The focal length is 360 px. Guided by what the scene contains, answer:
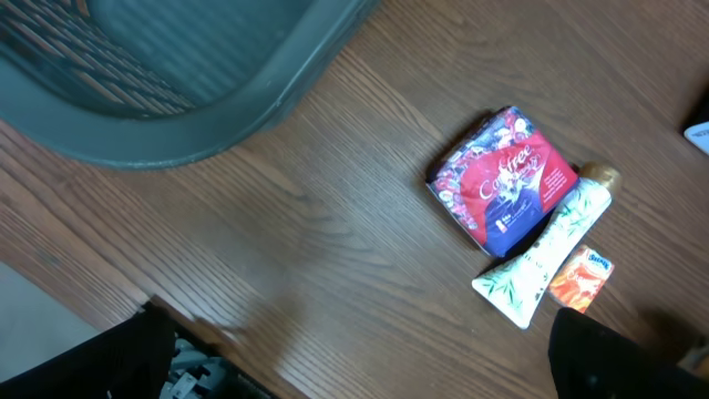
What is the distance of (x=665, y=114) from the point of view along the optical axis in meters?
0.469

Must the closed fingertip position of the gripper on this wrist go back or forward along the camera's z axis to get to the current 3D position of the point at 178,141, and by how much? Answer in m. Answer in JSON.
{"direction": "forward", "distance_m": 0.085}

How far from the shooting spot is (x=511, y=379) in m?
0.455

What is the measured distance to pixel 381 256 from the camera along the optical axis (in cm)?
42.8

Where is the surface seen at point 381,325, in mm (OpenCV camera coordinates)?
(30, 150, 431)

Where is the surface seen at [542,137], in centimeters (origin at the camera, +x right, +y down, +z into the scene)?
(20.3, -6.8, 39.1)

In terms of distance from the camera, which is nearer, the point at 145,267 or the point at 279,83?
the point at 279,83

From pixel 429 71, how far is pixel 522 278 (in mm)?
262

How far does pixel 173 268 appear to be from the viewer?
1.312 feet

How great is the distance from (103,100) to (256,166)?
0.656ft

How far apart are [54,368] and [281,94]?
0.494 ft

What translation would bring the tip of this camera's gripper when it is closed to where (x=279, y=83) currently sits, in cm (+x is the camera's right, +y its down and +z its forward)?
(-3.9, -9.4, 9.1)

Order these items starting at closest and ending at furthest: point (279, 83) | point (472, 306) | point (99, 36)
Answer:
point (279, 83)
point (99, 36)
point (472, 306)

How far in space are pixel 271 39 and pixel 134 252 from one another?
0.925 feet

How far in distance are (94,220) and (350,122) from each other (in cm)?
30.1

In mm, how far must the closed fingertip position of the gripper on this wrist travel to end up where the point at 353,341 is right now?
359

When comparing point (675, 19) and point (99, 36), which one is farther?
point (675, 19)

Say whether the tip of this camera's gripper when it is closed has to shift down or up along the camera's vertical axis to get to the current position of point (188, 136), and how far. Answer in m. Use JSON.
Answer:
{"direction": "up", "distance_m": 0.066}

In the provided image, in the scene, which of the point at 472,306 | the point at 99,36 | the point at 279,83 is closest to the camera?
the point at 279,83

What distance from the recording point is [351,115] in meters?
0.418

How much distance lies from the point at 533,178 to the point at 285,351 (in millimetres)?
340

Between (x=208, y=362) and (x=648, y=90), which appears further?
(x=648, y=90)

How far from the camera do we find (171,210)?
0.397 meters

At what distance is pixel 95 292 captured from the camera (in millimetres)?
390

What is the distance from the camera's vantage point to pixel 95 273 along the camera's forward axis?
1.279ft

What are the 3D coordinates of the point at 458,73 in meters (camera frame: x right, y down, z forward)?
(0.122, -0.153, 0.432)

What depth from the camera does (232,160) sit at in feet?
1.326
